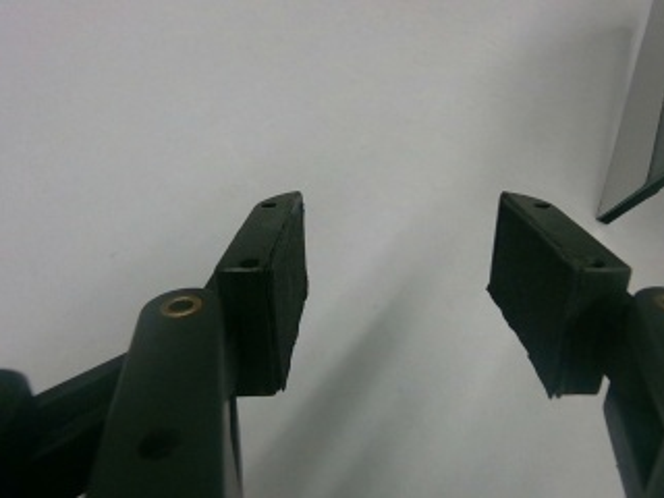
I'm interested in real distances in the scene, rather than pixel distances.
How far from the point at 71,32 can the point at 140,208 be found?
0.336 ft

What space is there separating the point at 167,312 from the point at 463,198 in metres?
0.136

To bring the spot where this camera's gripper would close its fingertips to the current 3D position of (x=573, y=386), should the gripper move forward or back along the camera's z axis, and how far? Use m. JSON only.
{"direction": "back", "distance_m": 0.025}

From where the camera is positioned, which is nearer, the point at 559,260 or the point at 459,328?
the point at 559,260

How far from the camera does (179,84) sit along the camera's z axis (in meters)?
0.198

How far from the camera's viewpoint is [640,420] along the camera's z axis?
0.209 feet

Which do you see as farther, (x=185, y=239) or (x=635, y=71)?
(x=635, y=71)

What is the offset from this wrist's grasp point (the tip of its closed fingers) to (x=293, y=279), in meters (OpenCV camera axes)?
(-0.022, 0.011, -0.010)

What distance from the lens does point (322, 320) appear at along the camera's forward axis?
0.150 meters

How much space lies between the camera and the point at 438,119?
0.661 ft

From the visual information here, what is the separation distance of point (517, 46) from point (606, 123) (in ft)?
0.210

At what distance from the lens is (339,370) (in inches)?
5.61

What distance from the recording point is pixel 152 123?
0.186 metres

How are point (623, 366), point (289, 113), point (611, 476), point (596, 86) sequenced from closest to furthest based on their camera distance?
point (623, 366), point (611, 476), point (289, 113), point (596, 86)

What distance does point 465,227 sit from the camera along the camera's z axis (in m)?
0.174

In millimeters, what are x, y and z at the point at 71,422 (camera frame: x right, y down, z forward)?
(-37, 25, 67)

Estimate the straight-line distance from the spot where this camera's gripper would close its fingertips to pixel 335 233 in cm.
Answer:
6.2

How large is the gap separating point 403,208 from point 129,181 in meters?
0.102

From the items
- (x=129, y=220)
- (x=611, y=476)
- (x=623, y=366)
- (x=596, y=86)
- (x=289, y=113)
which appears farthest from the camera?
(x=596, y=86)

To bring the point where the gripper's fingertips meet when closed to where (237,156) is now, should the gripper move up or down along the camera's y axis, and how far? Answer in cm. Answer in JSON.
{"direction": "up", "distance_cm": 3.2}

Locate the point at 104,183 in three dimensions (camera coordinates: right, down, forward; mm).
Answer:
(-81, -24, 170)

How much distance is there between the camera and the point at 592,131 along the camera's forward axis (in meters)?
0.208

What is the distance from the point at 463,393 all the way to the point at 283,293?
84 millimetres

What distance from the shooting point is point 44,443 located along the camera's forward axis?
6.3 centimetres

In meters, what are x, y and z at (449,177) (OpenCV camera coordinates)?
(0.049, -0.030, 0.185)

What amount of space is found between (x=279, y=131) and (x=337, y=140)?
2.4 centimetres

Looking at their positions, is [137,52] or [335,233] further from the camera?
[137,52]
